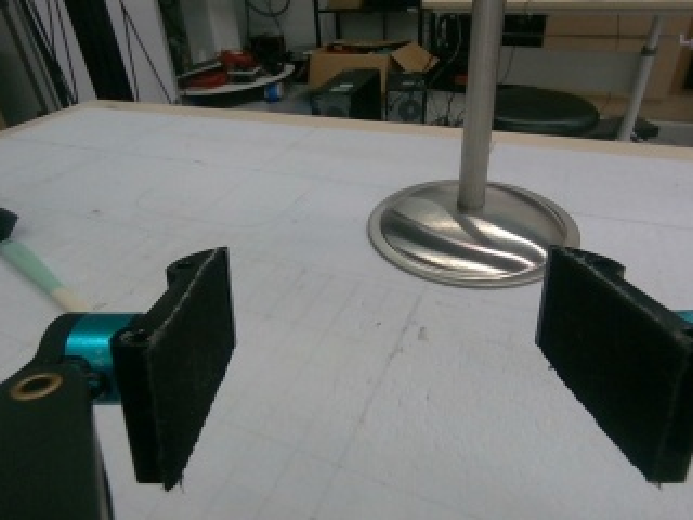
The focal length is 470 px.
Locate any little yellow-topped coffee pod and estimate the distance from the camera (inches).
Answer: not visible
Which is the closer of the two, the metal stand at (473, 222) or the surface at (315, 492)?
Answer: surface at (315, 492)
